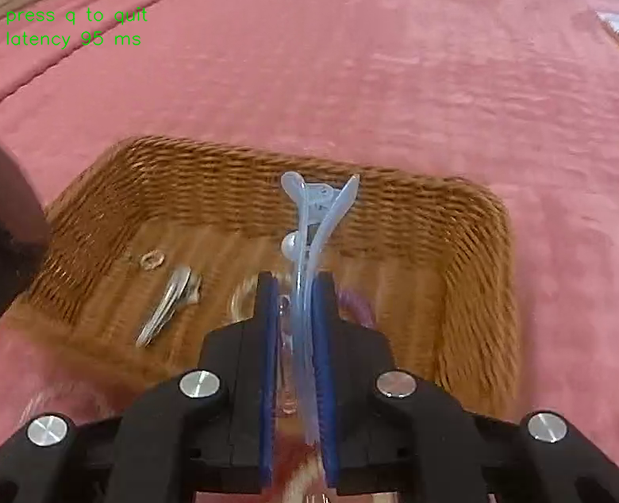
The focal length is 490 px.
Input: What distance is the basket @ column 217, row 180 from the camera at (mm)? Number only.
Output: 353
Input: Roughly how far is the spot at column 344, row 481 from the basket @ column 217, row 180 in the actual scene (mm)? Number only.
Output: 302
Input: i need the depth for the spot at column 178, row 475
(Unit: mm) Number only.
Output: 66
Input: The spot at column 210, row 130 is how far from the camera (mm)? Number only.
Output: 480
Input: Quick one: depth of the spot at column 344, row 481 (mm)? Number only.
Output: 75
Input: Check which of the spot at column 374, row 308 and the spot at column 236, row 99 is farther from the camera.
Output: spot at column 236, row 99
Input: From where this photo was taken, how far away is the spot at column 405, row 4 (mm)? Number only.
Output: 810
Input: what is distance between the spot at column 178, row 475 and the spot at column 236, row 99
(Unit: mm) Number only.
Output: 510
